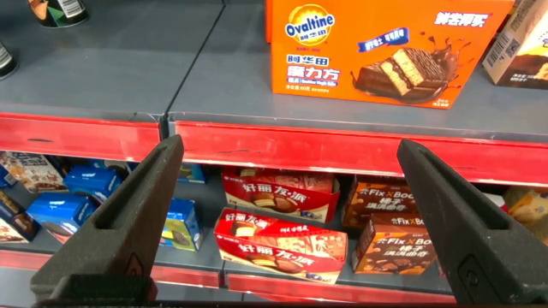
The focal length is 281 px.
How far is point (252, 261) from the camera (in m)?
0.541
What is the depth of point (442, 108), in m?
0.259
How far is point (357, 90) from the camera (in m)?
0.261
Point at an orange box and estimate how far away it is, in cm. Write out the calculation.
Location: (386, 51)
Edges: (271, 54), (482, 54)
Apparent size = 482 - 271 = 211 px
Physical size ≈ 17.0 cm
Depth = focal length * physical size / apparent size = 281 * 17.0 / 211 = 22.6 cm
